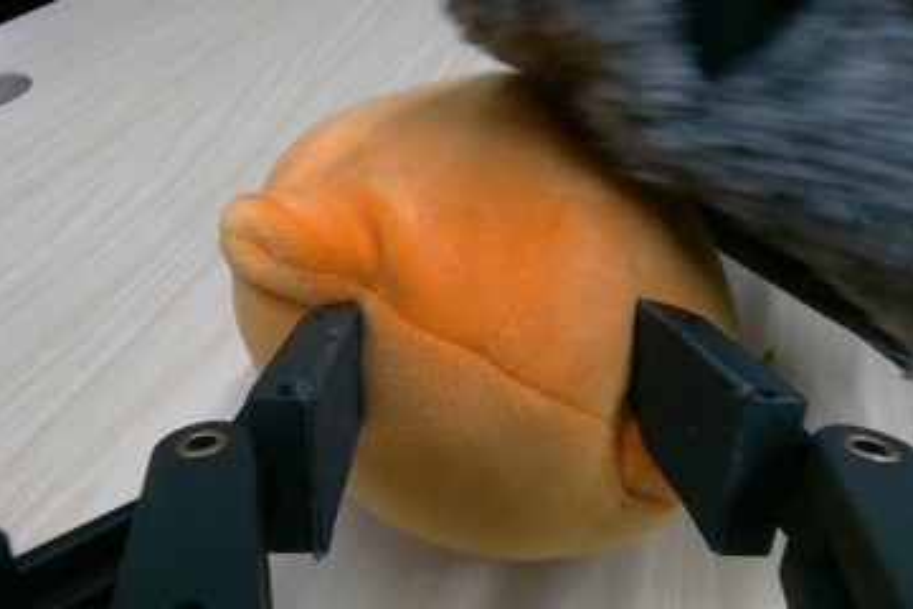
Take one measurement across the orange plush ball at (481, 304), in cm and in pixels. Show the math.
True size ≈ 10.1 cm
Edge pixels: (337, 114), (649, 527)
Size in pixels = √((649 − 337)² + (527 − 114)²) = 518 px
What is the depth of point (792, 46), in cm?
9.3
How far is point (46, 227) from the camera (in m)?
0.256
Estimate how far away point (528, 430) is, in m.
0.088
